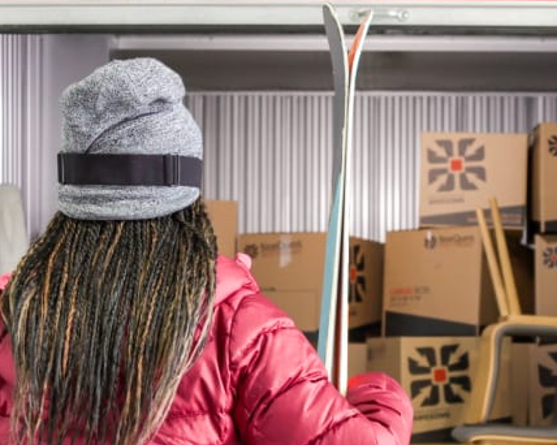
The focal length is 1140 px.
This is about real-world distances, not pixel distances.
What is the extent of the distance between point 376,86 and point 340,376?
598 cm

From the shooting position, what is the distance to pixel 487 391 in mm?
3931

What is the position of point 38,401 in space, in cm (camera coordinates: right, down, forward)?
(-26, 19, 123)

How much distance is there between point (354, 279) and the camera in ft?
15.9

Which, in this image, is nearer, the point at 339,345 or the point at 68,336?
the point at 68,336

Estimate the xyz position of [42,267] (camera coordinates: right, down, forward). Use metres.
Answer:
(-0.27, 0.05, 1.31)

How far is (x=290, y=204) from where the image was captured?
24.9ft

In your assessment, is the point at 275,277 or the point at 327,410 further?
the point at 275,277

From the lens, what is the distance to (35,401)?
124cm

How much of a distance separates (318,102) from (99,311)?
648 centimetres

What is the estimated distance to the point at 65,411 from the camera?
4.03 ft

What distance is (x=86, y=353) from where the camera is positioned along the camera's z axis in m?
1.24

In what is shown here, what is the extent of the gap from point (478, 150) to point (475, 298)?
2.17 feet

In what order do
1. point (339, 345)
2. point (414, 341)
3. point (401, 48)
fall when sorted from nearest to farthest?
point (339, 345), point (414, 341), point (401, 48)

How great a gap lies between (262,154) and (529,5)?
4.49 meters

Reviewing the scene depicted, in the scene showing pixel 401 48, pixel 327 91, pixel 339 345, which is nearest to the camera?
pixel 339 345

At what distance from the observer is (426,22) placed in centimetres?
324

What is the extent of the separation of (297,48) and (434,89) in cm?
156

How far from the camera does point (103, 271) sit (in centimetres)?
129

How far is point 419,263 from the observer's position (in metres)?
4.59

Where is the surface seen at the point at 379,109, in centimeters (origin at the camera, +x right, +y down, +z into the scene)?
(67, -74, 765)

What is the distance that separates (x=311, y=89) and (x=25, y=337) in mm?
6525

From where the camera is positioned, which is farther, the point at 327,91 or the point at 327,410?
the point at 327,91
